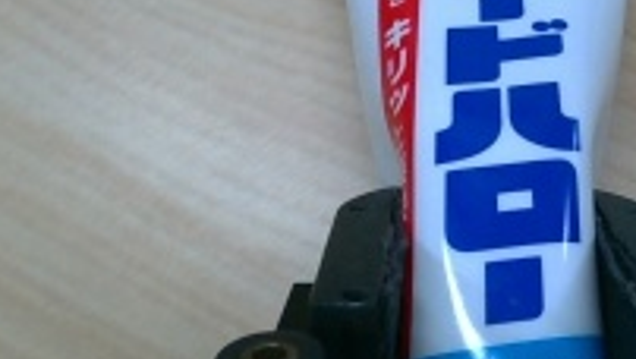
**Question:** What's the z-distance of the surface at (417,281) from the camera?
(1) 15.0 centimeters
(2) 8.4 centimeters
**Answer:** 2

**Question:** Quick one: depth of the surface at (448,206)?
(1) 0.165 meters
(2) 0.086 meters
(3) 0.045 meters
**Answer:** 2

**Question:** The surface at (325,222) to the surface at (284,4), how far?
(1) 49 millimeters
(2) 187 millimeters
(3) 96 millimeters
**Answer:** 1

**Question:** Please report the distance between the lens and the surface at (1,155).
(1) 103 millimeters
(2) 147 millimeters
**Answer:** 2

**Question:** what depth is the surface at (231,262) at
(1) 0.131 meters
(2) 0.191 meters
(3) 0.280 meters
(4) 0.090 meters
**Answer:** 1

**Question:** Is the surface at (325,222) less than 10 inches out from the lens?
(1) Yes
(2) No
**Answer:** 1

